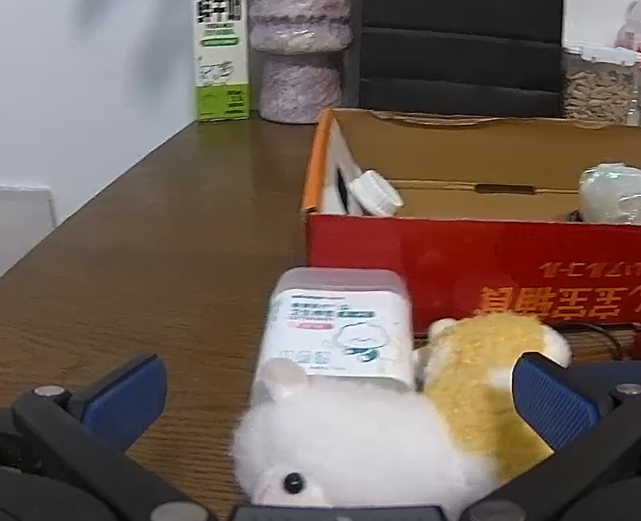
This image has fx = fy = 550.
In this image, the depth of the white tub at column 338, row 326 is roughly 23.2 cm.
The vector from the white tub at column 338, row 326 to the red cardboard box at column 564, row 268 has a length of 12.6 cm.
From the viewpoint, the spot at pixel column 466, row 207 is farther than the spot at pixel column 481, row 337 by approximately 24.7 cm.
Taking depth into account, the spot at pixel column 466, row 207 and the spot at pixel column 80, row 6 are 73.1 cm apart.
